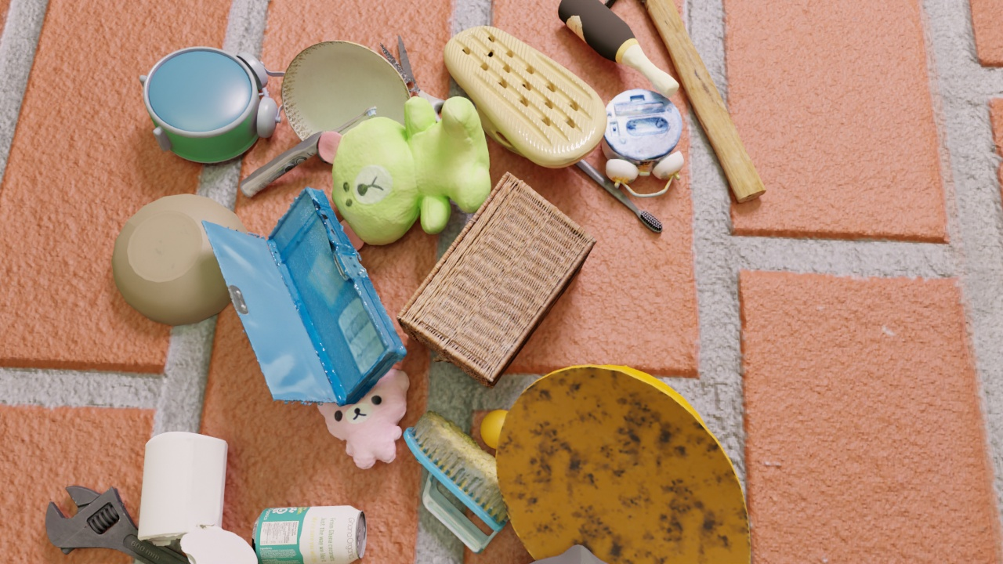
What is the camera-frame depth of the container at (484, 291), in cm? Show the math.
Opposite edges: (554, 205), (440, 359)
Physical span parallel to the image plane ≈ 19.6 cm
Span in pixels = √((554 − 440)² + (359 − 205)²) = 192 px
Focal length ≈ 720 px
Depth = focal length × physical span / span in pixels = 720 × 19.6 / 192 = 73.5 cm
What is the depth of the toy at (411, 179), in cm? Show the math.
Opposite edges: (331, 174), (490, 174)
Physical span parallel to the image plane ≈ 17.0 cm
Span in pixels = 490 − 331 = 159 px
Depth = focal length × physical span / span in pixels = 720 × 17.0 / 159 = 77.0 cm
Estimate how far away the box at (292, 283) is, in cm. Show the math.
Opposite edges: (278, 220), (356, 403)
Physical span parallel to the image plane ≈ 19.6 cm
Span in pixels = √((356 − 278)² + (403 − 220)²) = 199 px
Depth = focal length × physical span / span in pixels = 720 × 19.6 / 199 = 70.9 cm
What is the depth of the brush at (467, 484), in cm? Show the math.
Opposite edges: (404, 431), (505, 524)
Physical span parallel to the image plane ≈ 13.7 cm
Span in pixels = √((505 − 404)² + (524 − 431)²) = 137 px
Depth = focal length × physical span / span in pixels = 720 × 13.7 / 137 = 72.0 cm
